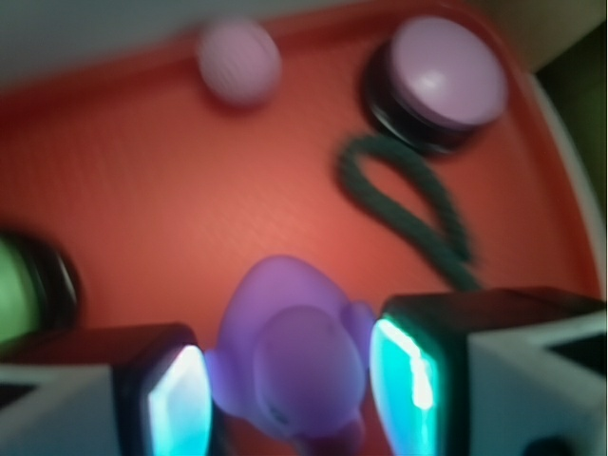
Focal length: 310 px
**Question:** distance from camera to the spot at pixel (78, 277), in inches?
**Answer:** Somewhere near 5.4 in.

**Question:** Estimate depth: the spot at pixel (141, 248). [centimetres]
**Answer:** The camera is 14.7 cm from the spot at pixel (141, 248).

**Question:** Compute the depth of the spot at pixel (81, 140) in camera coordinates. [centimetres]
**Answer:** Approximately 14.7 cm.

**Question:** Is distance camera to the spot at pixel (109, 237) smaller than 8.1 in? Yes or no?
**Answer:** yes

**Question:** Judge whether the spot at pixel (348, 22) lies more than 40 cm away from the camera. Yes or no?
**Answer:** no

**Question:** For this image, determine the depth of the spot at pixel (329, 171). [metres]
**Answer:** Roughly 0.173 m from the viewpoint.

